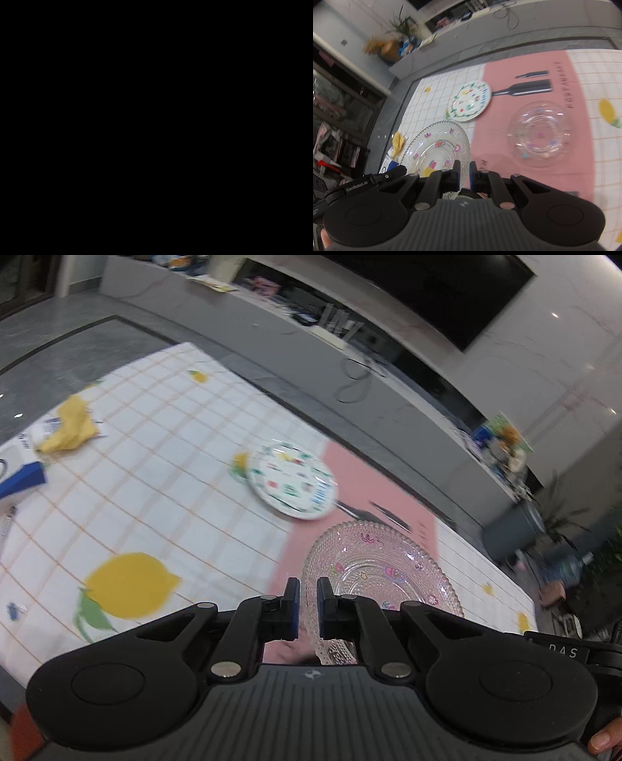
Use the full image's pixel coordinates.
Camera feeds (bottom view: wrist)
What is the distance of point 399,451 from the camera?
1504mm

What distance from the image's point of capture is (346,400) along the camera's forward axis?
1.378 meters

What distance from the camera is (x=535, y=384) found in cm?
116.9

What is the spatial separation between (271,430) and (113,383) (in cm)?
28.7

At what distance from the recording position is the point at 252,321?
118.3cm

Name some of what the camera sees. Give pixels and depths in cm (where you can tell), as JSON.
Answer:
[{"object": "clear glass plate", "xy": [382, 566]}, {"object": "white plate", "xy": [291, 481], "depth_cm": 42.3}, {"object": "checked tablecloth", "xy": [155, 488], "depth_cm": 30.9}, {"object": "yellow cloth", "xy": [70, 430], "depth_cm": 24.7}]

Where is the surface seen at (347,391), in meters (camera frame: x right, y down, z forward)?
(0.180, -0.612, 1.348)

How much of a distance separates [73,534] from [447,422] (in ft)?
5.568

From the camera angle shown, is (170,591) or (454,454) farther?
(454,454)

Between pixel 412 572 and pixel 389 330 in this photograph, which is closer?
pixel 412 572

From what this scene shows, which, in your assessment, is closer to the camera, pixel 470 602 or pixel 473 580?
pixel 470 602

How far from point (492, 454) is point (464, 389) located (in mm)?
412

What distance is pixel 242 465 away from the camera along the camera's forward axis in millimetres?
397

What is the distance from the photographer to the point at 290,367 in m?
1.326

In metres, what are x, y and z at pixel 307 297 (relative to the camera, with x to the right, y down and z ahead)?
(-0.025, -1.175, 1.245)

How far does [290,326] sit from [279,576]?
50.62 inches

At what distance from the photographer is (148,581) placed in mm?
252

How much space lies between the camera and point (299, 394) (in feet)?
4.519
